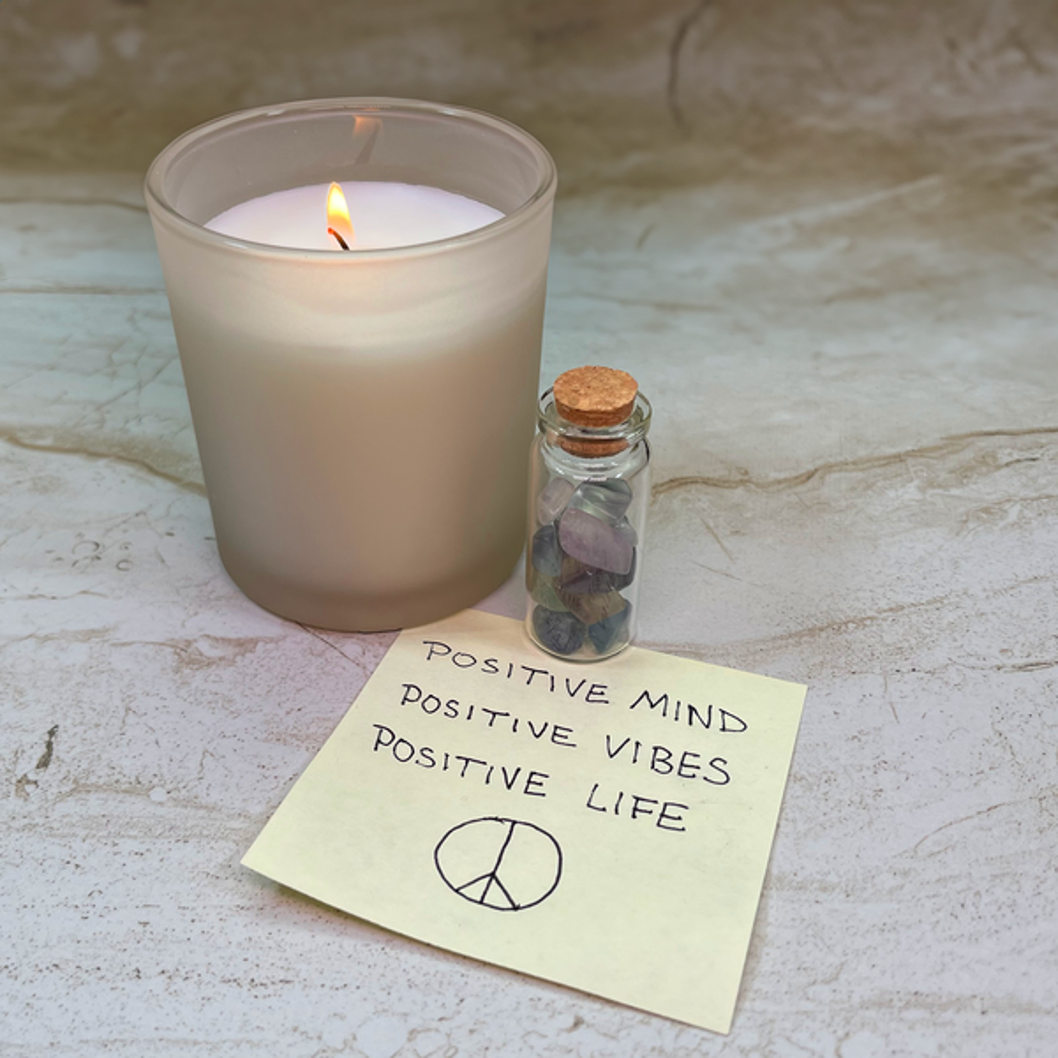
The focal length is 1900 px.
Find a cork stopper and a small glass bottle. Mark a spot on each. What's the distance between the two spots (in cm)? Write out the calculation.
Cork stopper: pixel (595, 406), depth ≈ 31.3 cm
Small glass bottle: pixel (586, 515), depth ≈ 32.3 cm
Offset across the image ≈ 1.8 cm
Depth offset = 32.3 − 31.3 = 1.0 cm
Distance = √(offset across the image² + depth offset²) = √(1.8² + 1.0²) = 2.1 cm
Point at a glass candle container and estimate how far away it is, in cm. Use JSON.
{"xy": [358, 358], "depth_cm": 31.2}
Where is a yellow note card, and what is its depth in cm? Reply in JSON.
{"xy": [551, 813], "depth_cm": 31.2}
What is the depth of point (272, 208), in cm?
34.9
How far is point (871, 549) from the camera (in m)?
0.37
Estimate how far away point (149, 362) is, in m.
0.43
